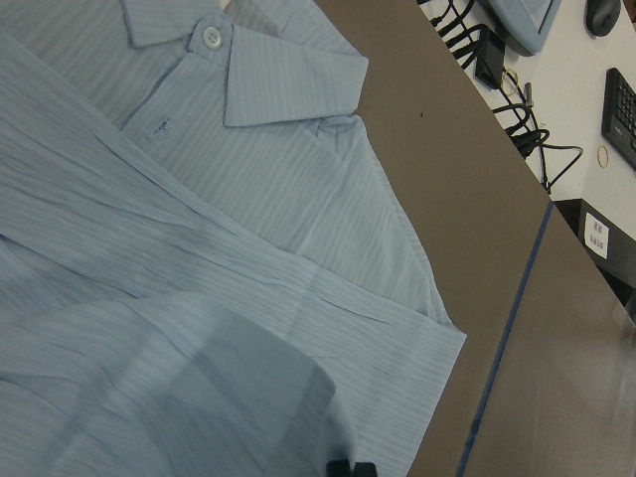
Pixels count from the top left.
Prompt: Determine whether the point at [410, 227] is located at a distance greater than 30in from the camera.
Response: nope

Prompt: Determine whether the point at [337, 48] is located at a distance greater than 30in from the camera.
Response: nope

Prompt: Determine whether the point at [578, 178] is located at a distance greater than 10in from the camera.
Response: yep

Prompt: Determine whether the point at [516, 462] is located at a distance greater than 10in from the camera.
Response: yep

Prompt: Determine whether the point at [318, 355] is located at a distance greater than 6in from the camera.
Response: yep

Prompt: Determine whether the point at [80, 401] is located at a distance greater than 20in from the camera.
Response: nope

